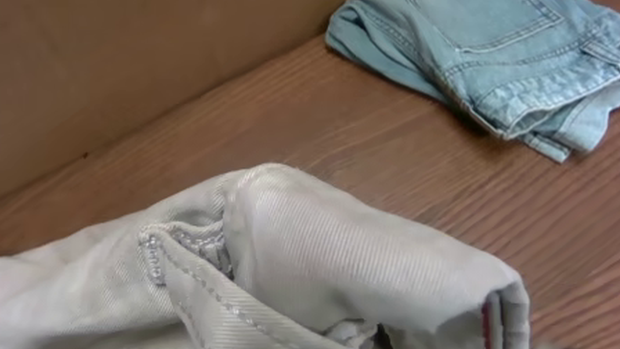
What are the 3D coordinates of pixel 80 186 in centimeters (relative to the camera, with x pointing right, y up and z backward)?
(-25.4, -1.3, -47.6)

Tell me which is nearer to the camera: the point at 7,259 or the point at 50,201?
the point at 7,259

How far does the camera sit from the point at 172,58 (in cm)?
45.2

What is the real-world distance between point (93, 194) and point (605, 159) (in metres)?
0.520

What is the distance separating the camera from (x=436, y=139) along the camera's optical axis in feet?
1.571

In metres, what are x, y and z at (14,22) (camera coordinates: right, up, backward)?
(-0.226, 0.116, -0.322)

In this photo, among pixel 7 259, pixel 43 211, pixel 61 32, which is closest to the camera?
pixel 61 32

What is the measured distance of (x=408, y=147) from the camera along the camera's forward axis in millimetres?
476

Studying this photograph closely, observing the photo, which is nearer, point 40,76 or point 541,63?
point 40,76

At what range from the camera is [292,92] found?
1.709 ft

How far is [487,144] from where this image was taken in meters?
0.473

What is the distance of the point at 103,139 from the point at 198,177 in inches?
4.85

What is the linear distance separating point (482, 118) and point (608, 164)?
0.134 metres

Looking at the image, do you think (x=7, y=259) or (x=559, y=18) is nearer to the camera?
(x=7, y=259)

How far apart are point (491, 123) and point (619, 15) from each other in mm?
182

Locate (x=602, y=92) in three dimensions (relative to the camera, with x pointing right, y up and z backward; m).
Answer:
(0.279, 0.079, -0.455)

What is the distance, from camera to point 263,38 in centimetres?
50.9

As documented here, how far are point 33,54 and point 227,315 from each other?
0.374 m

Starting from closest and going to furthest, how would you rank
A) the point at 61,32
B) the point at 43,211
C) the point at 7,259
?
the point at 61,32 → the point at 7,259 → the point at 43,211

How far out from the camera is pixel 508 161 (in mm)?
463

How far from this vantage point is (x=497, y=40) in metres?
0.493

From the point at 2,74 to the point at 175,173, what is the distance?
187 millimetres

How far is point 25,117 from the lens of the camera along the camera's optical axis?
0.399m
